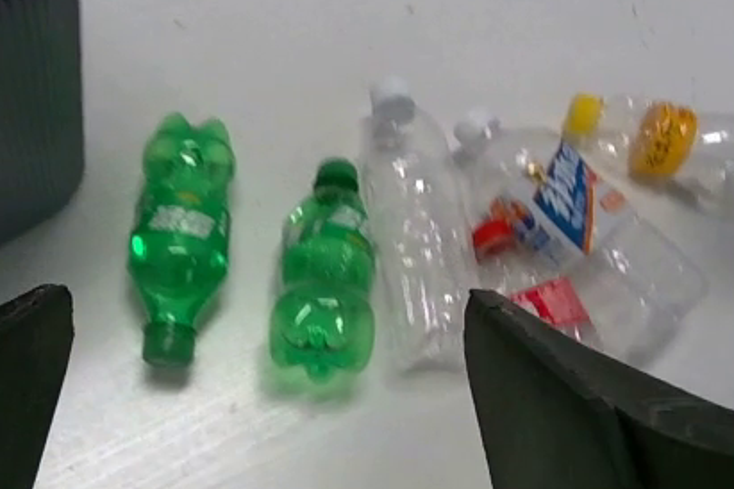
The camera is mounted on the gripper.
Operator: Could the gripper sweep through the whole right half of the photo and hit the green bottle at pixel (179, 243)?
A: yes B: no
Robot: B
Operator: If you were moving the green bottle at pixel (179, 243) instead, would you move it left or right, as the camera sees it, to put it dead centre?
A: left B: right
Robot: B
